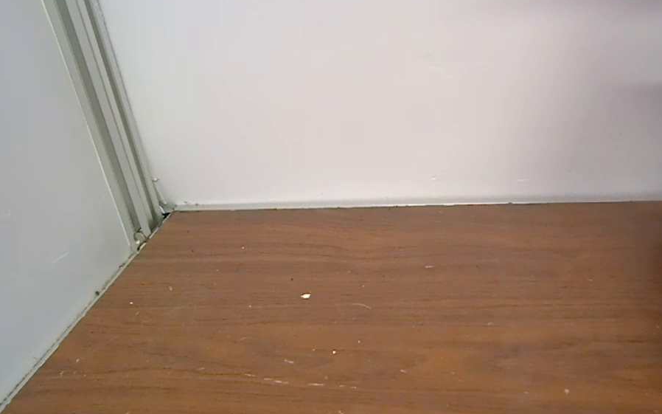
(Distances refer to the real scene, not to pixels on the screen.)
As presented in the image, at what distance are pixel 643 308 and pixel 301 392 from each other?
0.220 meters

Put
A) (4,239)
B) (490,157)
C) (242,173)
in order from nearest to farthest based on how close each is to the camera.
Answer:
(4,239), (490,157), (242,173)

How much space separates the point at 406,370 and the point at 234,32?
0.323 meters

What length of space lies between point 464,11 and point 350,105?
0.119 m

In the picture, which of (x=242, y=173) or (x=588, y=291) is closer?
(x=588, y=291)

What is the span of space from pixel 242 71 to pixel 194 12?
5.8 cm

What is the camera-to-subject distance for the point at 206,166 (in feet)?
1.725

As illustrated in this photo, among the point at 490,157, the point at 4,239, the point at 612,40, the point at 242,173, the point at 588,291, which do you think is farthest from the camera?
the point at 242,173

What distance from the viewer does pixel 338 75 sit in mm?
472

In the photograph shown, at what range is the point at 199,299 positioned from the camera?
369 millimetres

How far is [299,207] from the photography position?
1.731 ft

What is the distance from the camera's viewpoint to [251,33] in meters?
0.467

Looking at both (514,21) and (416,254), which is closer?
(416,254)

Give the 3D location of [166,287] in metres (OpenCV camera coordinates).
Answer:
(-0.129, 0.061, 0.390)

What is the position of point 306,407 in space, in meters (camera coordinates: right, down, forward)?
(-0.014, 0.105, 0.264)

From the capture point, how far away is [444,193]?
0.496m

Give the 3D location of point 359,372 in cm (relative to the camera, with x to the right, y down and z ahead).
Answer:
(1.7, 9.2, 28.3)

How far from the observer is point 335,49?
1.518 feet

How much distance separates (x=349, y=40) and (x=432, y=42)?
0.071 meters

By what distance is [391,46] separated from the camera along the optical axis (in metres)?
0.455

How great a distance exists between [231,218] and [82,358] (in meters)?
0.189

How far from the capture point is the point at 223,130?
50.8 centimetres

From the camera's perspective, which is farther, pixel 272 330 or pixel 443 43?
pixel 443 43
